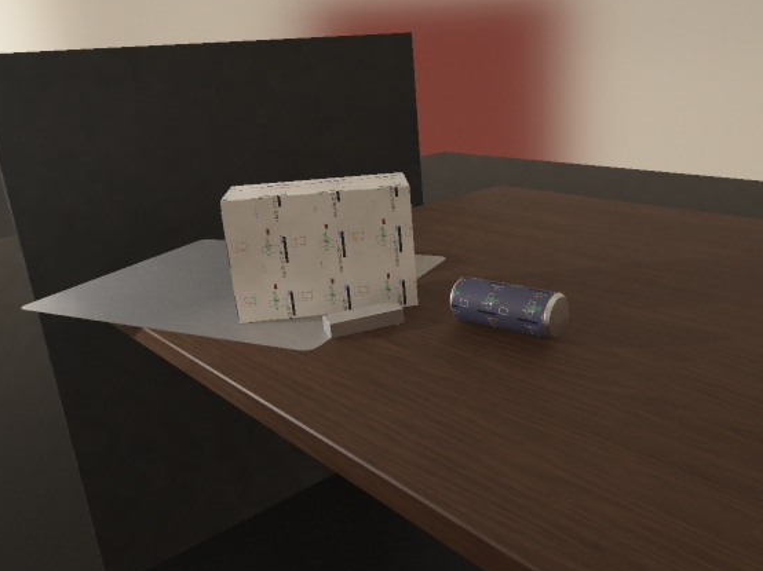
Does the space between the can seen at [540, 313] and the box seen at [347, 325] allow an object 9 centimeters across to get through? no
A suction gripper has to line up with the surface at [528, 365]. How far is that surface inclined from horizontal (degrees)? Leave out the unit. 0
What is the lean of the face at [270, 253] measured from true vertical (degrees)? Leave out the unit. 0
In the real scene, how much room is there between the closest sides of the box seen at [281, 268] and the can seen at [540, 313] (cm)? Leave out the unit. 7
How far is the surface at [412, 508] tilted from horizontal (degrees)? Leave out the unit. 90
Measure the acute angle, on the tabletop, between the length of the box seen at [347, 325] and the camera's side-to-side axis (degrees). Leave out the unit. 21
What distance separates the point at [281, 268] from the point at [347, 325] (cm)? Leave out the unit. 12
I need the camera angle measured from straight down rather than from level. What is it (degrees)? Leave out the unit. 72
